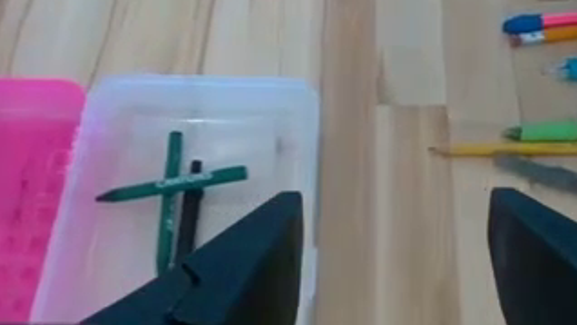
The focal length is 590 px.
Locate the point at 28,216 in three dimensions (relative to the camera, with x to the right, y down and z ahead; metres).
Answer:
(-0.149, 0.031, 0.358)

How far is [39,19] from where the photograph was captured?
1.382 ft

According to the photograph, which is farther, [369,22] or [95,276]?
[369,22]

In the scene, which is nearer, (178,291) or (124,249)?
(178,291)

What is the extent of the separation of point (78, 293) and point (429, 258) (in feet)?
0.621

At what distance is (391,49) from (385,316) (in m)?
0.168

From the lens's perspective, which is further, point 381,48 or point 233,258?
point 381,48

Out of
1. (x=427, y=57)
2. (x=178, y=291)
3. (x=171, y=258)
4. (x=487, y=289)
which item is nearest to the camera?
(x=178, y=291)

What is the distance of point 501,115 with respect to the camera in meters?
0.347

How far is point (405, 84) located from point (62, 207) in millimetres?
209

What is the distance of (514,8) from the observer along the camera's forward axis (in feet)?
1.235

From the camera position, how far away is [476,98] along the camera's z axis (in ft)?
1.162

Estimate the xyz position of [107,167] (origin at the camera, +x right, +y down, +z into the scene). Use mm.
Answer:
(-104, 2, 356)

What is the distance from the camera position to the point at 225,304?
67mm

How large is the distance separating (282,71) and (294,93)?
0.124 ft

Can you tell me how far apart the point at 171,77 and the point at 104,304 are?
0.130 metres

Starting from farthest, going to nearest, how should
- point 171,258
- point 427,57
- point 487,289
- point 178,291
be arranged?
1. point 427,57
2. point 171,258
3. point 487,289
4. point 178,291

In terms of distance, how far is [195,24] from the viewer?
1.323 feet

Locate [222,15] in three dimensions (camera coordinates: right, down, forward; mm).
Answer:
(-45, -101, 404)

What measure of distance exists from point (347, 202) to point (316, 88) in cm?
7.9

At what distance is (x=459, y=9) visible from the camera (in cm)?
38.1

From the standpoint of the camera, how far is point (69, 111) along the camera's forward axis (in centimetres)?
37.8

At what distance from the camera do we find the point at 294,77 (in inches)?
14.84
